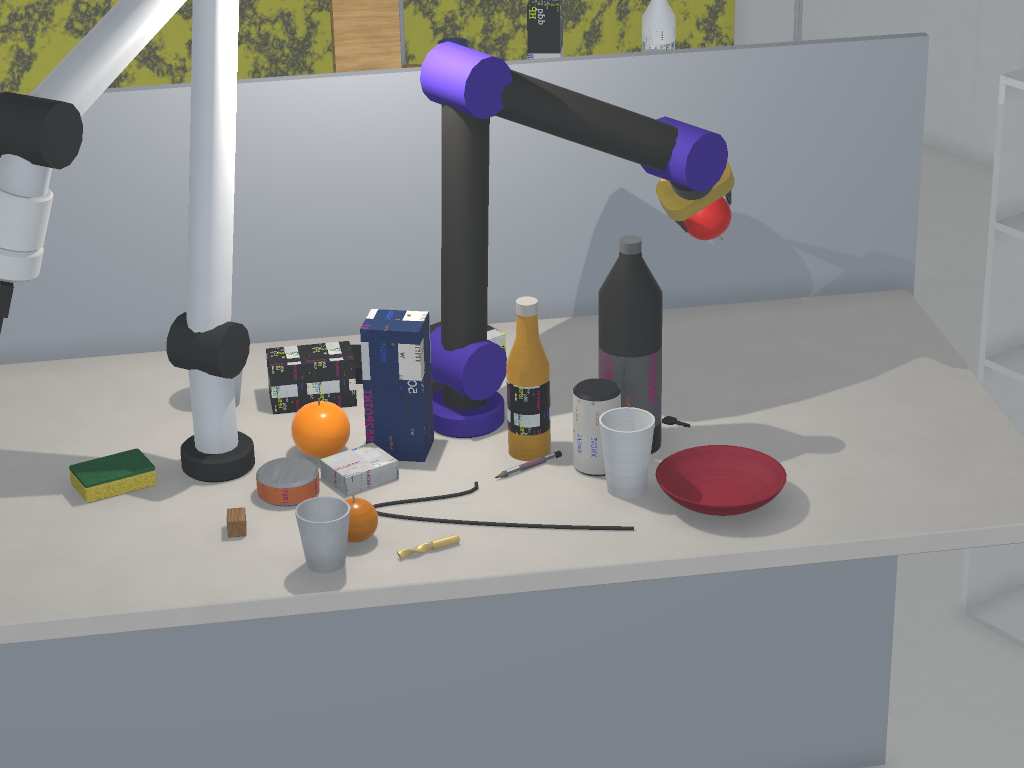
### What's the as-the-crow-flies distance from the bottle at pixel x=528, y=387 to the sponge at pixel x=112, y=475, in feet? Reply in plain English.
The sponge at pixel x=112, y=475 lies at a distance from the bottle at pixel x=528, y=387 of about 1.9ft.

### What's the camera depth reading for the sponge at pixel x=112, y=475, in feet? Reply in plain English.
In this image, the depth of the sponge at pixel x=112, y=475 is roughly 10.3ft.

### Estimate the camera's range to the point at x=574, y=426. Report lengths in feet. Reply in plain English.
The depth at the point at x=574, y=426 is 10.4ft.

